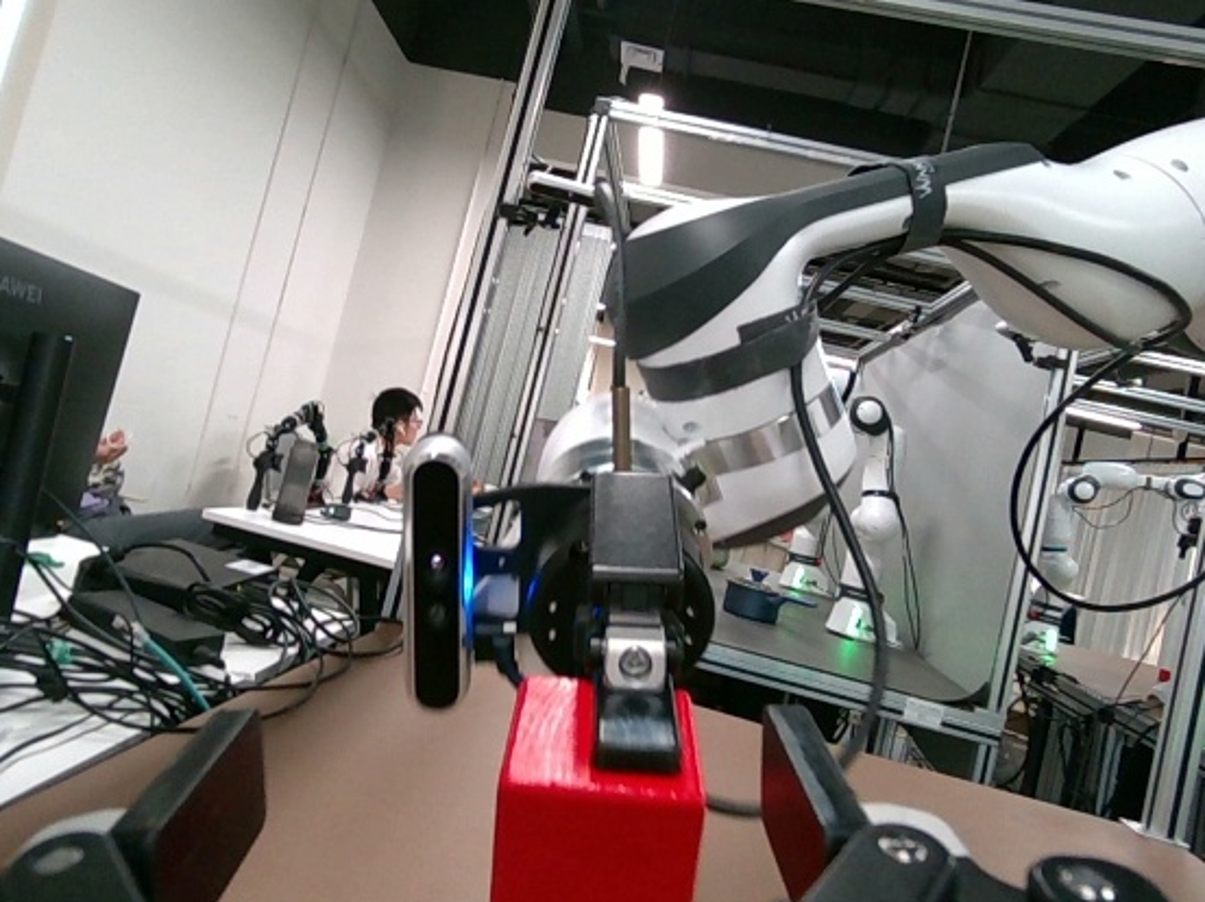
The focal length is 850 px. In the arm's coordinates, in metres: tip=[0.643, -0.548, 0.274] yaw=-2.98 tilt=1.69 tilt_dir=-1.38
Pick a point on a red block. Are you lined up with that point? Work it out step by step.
Red block: at (591, 839)
Going straight down, the gripper lands: below the picture
Error right in the picture ≈ 0.027 m
Error up in the picture ≈ 0.056 m
Picture right, in the arm's axes = (cos(yaw), sin(yaw)) = (cos(-2.98), sin(-2.98)) = (-0.987, -0.161)
Picture up, in the arm's axes = (-sin(yaw), cos(yaw)) = (0.161, -0.987)
Move = error right × picture right + error up × picture up = 0.027 × (-0.987, -0.161) + 0.056 × (0.161, -0.987) = (-0.018, -0.060) m
Target = tip + move = (0.643, -0.548) + (-0.018, -0.060) = (0.625, -0.608) m
Length of the move = √((-0.018)² + (-0.060)²) = 0.063 m
Lined up (within 0.02 m)? 0.063 ≥ 0.02, so no
